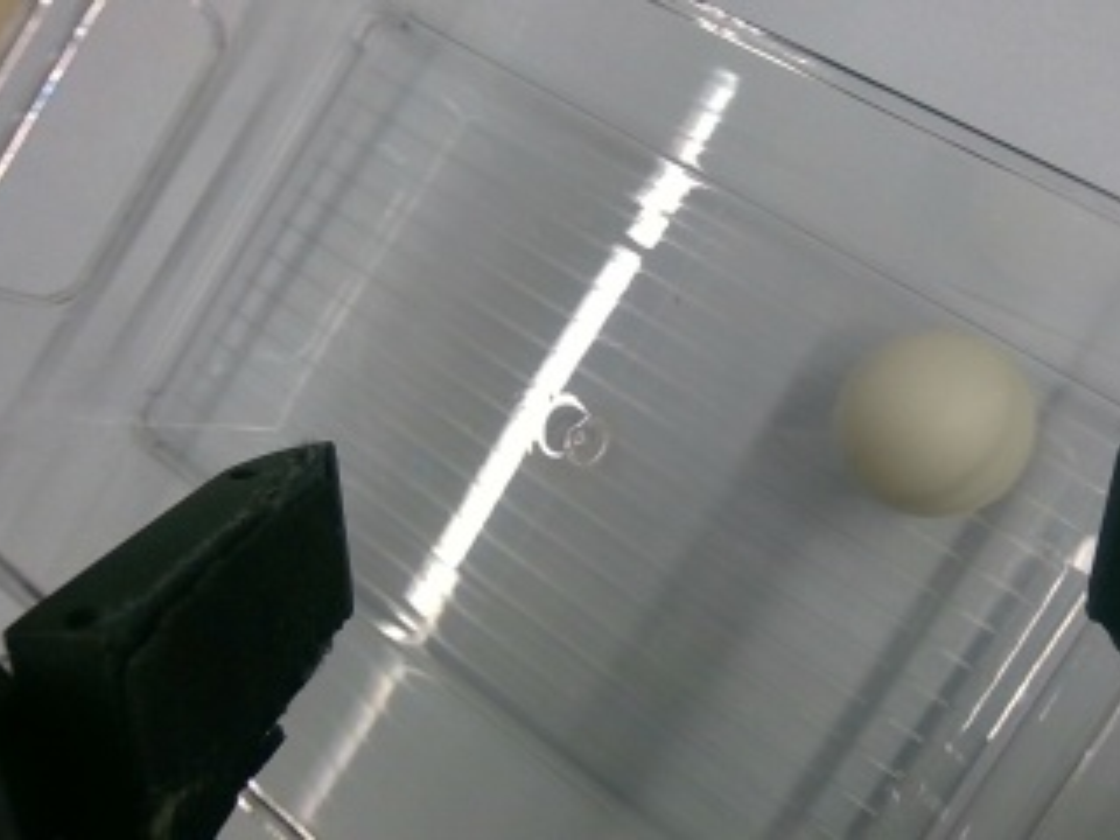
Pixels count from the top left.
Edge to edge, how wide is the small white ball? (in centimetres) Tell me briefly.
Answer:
Close to 4.7 centimetres.
